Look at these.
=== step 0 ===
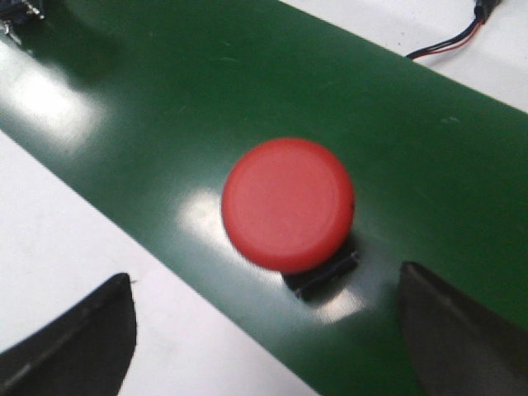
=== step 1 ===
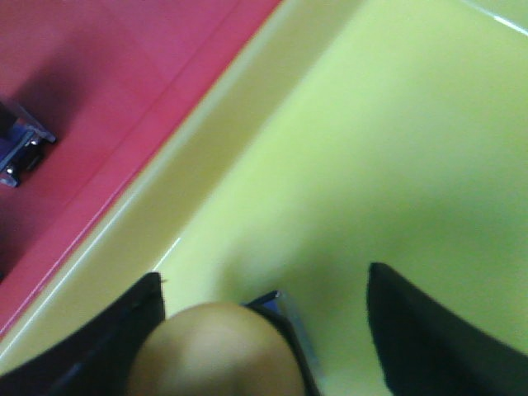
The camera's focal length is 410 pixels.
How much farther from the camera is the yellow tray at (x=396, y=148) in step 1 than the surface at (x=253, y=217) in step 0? 5.2 cm
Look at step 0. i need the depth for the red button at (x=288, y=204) 11.1 cm
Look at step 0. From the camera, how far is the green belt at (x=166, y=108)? 21.7 cm
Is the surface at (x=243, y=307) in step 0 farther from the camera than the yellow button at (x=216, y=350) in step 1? yes
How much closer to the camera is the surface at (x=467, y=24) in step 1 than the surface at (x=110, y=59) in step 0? 6.3 cm
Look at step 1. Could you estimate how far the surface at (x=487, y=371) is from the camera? 6.4 cm
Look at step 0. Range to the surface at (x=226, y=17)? 22.9 cm
